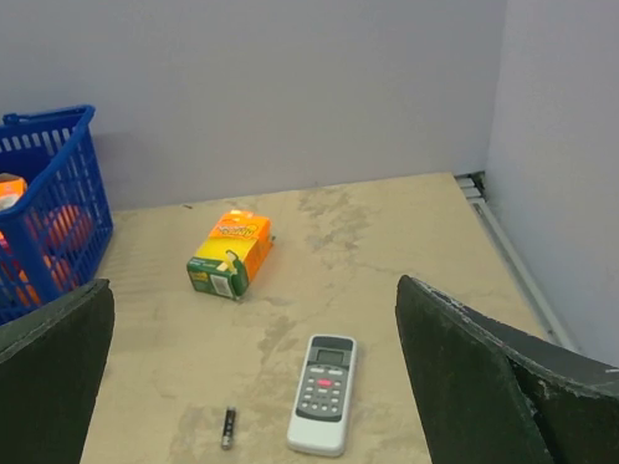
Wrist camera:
[request] Along the approach direction, how far is the remote near column 320, row 414 past the fingertips? Measure in cm.
[reply] About 8.0 centimeters
[request] Estimate how far the remote near column 320, row 414 sits to the left or right of the gripper tips. Measure in cm.
[reply] Right 6.1 centimeters
